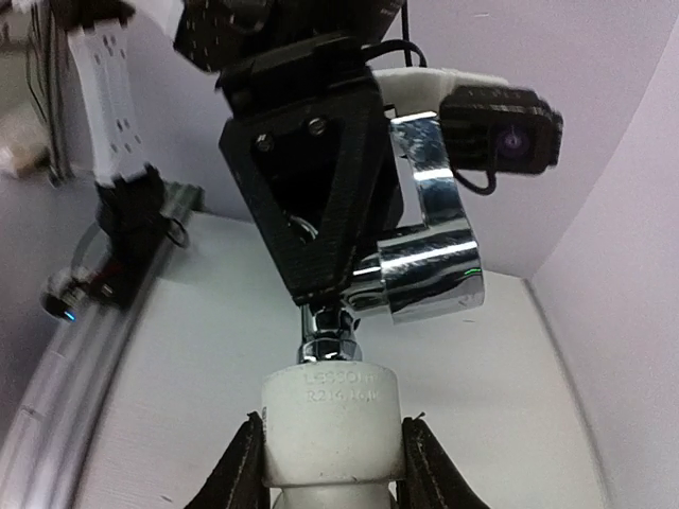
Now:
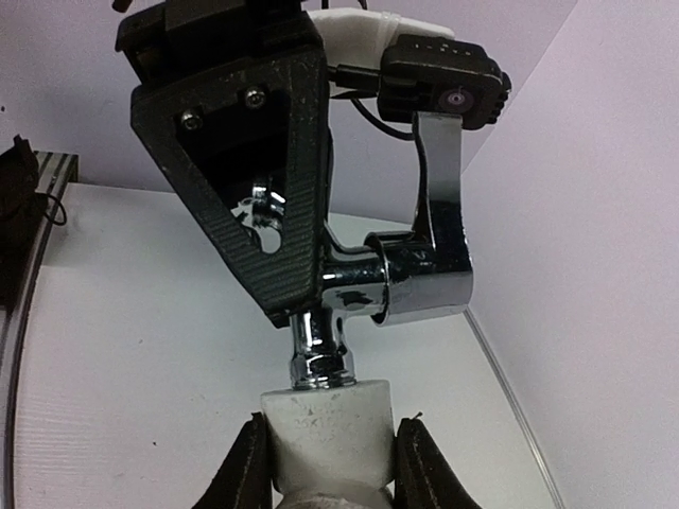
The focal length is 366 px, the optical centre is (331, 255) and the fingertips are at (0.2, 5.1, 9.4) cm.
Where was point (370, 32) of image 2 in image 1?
[433, 86]
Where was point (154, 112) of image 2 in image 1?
[237, 136]
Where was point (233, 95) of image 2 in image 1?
[299, 124]
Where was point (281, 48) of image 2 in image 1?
[343, 89]
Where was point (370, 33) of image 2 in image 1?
[433, 87]
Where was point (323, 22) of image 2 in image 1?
[388, 78]
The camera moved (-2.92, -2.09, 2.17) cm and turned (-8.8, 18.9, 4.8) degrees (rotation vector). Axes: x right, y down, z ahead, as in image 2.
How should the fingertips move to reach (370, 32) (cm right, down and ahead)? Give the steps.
In image 1: (433, 86)
Lens distortion: noticeable, but triangulation still works here
Corrected for the turn = (433, 86) rotated by (8.8, -18.9, -4.8) degrees = (295, 15)
Shift in x = 295 − 370 = -75 px
Pixels from centre = 295 − 331 = -36 px
Depth = (focal length × move right − pixels from centre × move ahead) ÷ shift = (366 × (-2.92) − (-36) × 2.17) ÷ (-75) = (-1068.72 − (-78.12)) ÷ (-75) = -990.6 ÷ (-75) = 13.2 cm
Right of the camera ≈ 1.6 cm
Down from the camera ≈ -9.2 cm
From the fingertips = (right, down, depth) − fingertips = (1.6, -9.2, 13.2) − (0.2, 5.1, 9.4) = (1.4, -14.3, 3.8) cm
Would closing now pinch that exact spot? no
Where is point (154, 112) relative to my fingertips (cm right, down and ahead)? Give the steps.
In image 1: (237, 136)
Lens distortion: too large to triangulate
Depth by eye ≈ 10.3 cm
Right of the camera ≈ -5.7 cm
Down from the camera ≈ -4.6 cm
From the fingertips = (right, down, depth) − fingertips = (-5.7, -4.6, 10.3) − (0.2, 5.1, 9.4) = (-5.9, -9.7, 0.9) cm
Would closing now pinch that exact spot? no
